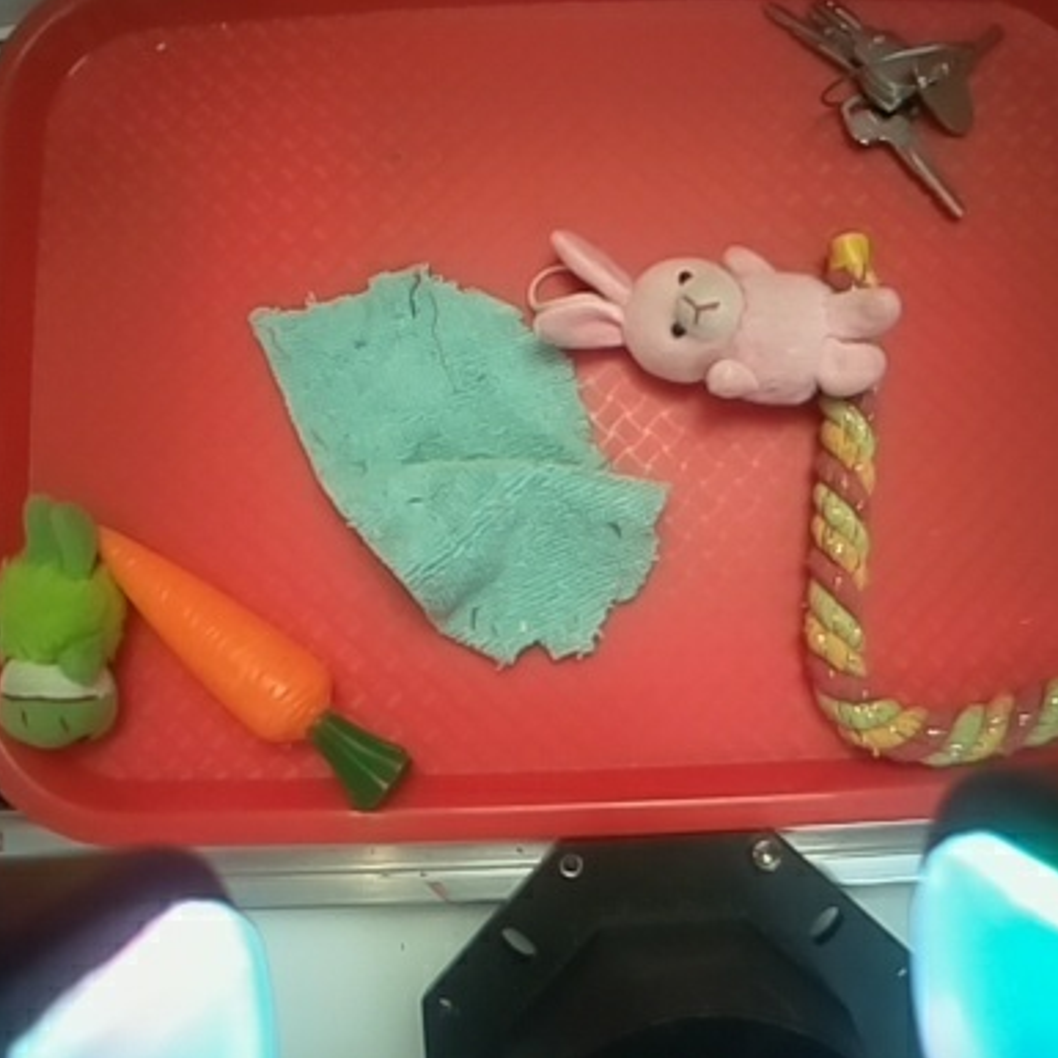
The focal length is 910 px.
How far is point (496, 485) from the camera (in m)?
0.287
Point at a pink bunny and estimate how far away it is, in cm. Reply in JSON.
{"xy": [724, 322], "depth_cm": 26.7}
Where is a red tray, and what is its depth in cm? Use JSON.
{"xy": [592, 23], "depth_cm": 31.5}
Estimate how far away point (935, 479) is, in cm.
30.0
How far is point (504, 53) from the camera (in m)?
0.314
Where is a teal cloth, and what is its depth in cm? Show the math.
Position in the image: (465, 460)
Edges: (344, 294), (601, 630)
Size in pixels = sqrt((601 - 344)^2 + (630 - 294)^2) = 423 px
Physical size: about 14.1 cm
Distance from the camera = focal length * physical size / size in pixels = 910 * 14.1 / 423 = 30.3 cm
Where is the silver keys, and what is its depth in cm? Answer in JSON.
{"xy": [883, 72], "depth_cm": 30.5}
